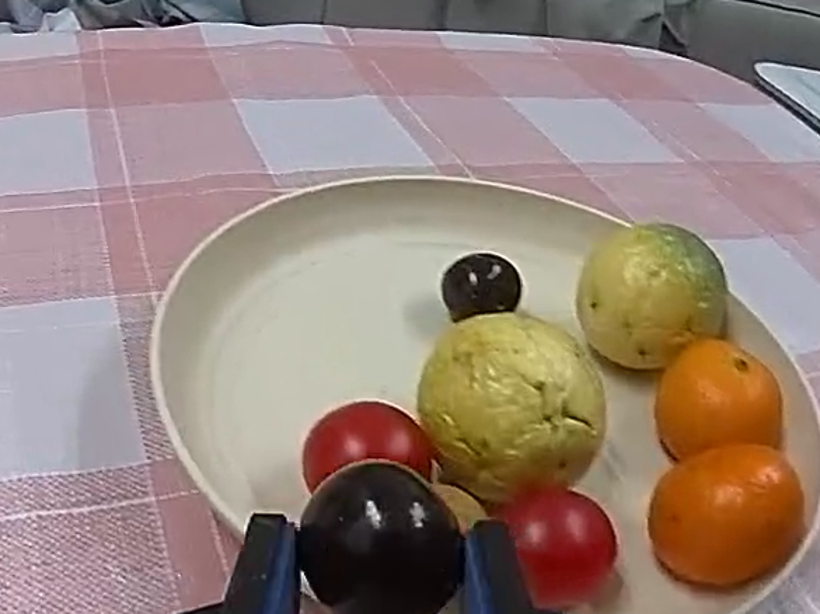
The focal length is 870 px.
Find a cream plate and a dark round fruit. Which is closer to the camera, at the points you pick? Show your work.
Cream plate: pixel (303, 310), depth ≈ 27.7 cm
Dark round fruit: pixel (381, 544), depth ≈ 11.4 cm
Depths: 11.4 < 27.7
Answer: dark round fruit
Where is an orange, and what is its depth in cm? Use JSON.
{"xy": [732, 506], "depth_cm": 19.1}
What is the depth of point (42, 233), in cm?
30.2
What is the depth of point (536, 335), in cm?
20.7
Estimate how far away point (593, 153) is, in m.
0.427
